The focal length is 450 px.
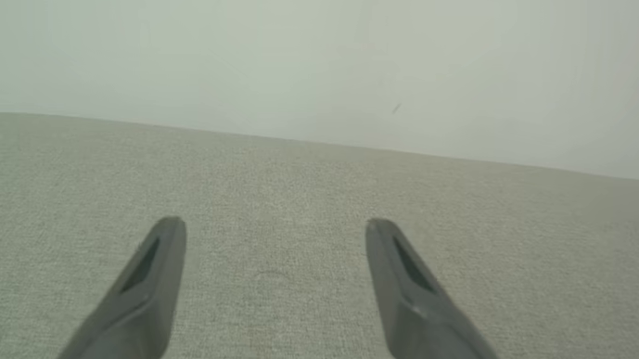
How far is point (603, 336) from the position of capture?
0.949 feet

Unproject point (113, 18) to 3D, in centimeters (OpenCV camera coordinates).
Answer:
(-26.7, -21.1, 57.2)

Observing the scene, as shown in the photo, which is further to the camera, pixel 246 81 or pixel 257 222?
pixel 246 81

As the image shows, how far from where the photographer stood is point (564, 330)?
0.936 feet

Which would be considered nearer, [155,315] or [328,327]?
[155,315]

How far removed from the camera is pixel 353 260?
0.301 m

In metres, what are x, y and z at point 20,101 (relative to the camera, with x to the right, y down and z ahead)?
(-0.418, -0.112, 0.591)

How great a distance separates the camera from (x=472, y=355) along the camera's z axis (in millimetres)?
73

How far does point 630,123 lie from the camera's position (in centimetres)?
77.5

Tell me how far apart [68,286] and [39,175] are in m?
0.134

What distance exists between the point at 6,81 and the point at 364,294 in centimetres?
58.5

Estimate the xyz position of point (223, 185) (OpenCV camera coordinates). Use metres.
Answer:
(-0.077, 0.004, 0.359)

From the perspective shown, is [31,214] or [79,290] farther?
[31,214]

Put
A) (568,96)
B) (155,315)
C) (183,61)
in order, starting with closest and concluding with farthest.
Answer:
1. (155,315)
2. (183,61)
3. (568,96)

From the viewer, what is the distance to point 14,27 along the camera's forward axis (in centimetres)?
55.2

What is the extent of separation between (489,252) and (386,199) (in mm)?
88

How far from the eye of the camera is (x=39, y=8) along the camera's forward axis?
21.62 inches

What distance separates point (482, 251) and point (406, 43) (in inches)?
15.57

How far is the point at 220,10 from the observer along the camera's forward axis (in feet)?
1.948

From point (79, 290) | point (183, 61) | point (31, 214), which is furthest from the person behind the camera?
point (183, 61)

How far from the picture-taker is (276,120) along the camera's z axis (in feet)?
2.209

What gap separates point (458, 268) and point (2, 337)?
279mm

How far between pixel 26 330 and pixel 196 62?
18.68 inches
